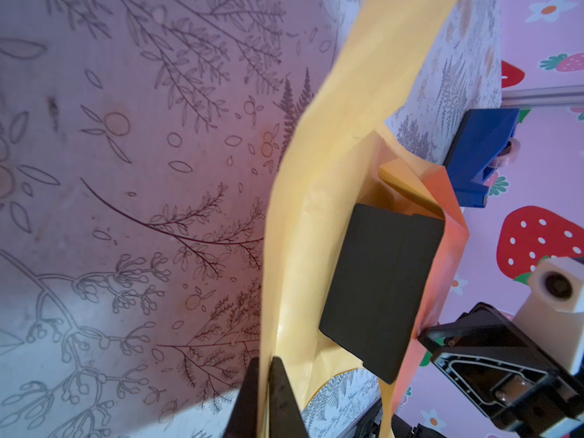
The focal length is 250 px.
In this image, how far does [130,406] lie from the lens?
0.117 m

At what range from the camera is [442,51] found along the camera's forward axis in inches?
12.50

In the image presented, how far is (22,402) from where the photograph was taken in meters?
0.083

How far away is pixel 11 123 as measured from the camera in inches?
2.70

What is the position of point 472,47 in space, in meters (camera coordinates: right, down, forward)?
(0.262, -0.234, 0.401)

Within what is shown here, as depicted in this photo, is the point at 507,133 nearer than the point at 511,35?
Yes

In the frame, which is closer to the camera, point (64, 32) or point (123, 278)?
point (64, 32)

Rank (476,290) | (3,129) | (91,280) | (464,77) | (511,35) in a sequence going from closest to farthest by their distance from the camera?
1. (3,129)
2. (91,280)
3. (464,77)
4. (511,35)
5. (476,290)

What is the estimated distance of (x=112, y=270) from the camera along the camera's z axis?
9.8cm

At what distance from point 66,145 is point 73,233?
0.030 m

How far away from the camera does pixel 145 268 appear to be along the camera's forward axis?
0.356 feet

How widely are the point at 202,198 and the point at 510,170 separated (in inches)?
34.64

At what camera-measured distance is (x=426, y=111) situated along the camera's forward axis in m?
0.328

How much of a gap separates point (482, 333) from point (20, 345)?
32.7cm

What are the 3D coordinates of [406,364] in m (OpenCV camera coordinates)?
(0.094, 0.114, 0.210)

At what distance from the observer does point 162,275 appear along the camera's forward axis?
0.115 meters

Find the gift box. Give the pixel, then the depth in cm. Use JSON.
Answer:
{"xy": [381, 287], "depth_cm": 21.3}

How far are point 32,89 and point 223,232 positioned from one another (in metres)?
0.092
